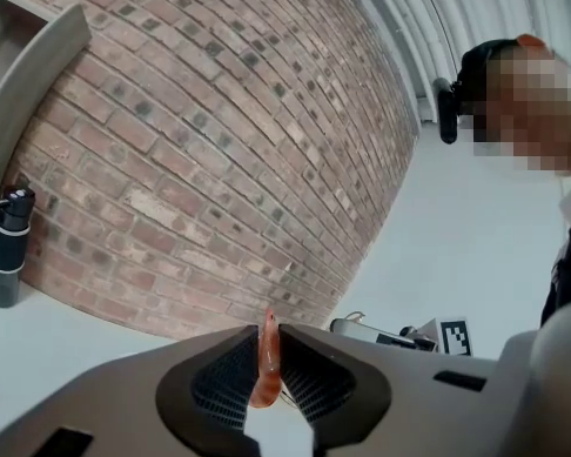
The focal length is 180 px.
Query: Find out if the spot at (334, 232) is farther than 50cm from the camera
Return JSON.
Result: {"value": true}
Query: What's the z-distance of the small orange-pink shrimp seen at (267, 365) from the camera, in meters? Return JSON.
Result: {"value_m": 0.091}
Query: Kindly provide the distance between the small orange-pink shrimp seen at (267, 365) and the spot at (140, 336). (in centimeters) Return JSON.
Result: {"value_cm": 52.2}
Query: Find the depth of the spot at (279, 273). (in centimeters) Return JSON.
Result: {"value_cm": 63.3}
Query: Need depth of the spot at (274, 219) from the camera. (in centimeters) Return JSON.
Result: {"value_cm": 55.9}
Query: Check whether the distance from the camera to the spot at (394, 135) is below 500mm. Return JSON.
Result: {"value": false}
